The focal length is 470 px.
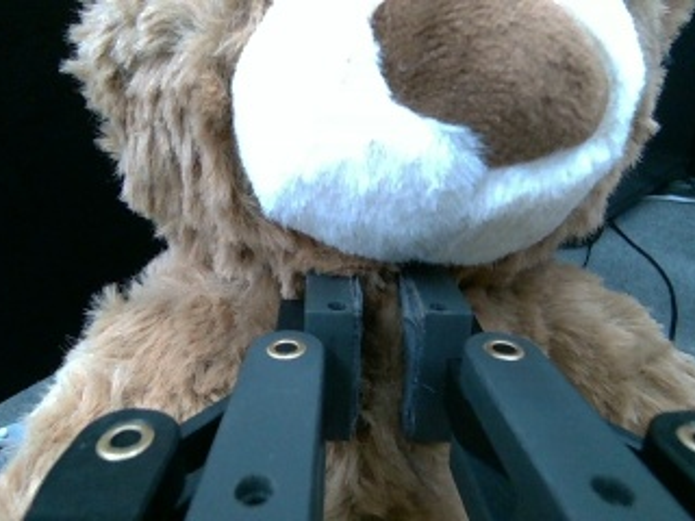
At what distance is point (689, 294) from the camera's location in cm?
136.5

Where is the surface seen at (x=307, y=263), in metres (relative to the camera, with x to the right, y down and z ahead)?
(-0.009, 0.001, 0.101)

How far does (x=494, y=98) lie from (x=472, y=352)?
44 millimetres

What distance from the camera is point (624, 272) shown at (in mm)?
1475

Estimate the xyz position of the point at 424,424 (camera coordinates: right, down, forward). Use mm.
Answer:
(15, 32, 94)

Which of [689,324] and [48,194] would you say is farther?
[689,324]

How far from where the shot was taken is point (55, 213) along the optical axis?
42.26 inches

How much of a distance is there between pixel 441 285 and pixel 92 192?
3.993ft

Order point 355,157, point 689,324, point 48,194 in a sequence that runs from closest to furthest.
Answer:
point 355,157, point 48,194, point 689,324

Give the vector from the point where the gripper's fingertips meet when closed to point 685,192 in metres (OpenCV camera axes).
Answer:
(1.231, -0.257, 1.652)

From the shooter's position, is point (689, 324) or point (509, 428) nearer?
point (509, 428)

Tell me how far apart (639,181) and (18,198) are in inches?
72.43

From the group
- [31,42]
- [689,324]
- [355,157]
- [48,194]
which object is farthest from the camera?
[689,324]

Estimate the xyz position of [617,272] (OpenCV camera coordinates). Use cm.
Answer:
(83.1, 3.7, 148.0)

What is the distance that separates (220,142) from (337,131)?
2.5 centimetres

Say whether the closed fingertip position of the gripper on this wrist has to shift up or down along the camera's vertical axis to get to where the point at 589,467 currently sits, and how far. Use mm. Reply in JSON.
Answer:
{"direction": "down", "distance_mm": 18}

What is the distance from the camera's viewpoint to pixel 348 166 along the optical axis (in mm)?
88

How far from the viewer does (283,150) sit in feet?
0.290

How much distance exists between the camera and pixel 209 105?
9.1cm

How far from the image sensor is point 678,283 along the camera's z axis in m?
1.402

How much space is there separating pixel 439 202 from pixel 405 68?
0.025 m

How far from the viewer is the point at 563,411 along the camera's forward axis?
0.217ft

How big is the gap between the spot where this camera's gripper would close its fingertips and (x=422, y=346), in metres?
0.028

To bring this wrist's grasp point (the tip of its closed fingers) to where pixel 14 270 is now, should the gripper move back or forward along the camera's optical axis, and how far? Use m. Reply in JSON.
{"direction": "forward", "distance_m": 0.953}

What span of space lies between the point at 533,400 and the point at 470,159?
0.043m

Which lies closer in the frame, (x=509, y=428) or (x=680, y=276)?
(x=509, y=428)

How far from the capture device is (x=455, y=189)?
0.089 metres
